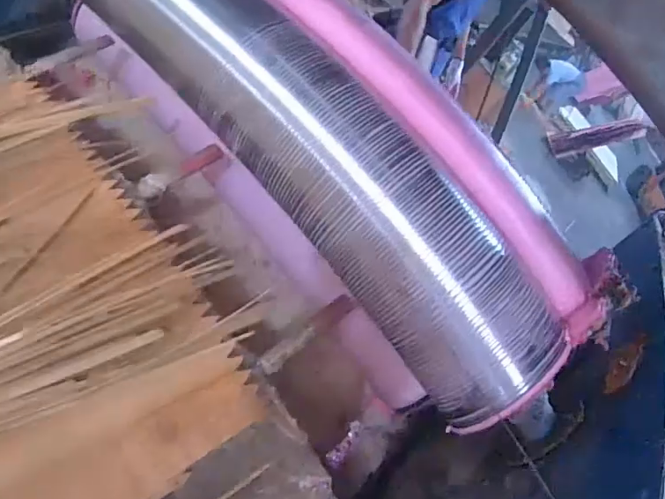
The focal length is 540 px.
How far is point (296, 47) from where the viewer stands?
2.460 feet

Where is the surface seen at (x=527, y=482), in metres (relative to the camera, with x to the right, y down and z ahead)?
(0.277, 0.286, 0.640)

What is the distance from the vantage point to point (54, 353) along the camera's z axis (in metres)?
0.480

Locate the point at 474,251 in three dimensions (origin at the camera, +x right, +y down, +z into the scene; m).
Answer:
(0.192, 0.000, 0.712)

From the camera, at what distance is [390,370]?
1.055 metres

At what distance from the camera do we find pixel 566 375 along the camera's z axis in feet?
2.715

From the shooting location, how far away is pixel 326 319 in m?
0.903

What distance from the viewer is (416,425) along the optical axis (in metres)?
1.278

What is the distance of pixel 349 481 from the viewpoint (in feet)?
3.882

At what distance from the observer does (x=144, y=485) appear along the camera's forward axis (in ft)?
1.707

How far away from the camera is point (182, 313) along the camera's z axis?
64.9 centimetres

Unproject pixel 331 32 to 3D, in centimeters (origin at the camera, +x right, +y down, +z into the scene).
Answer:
(1.7, -32.7, 78.6)
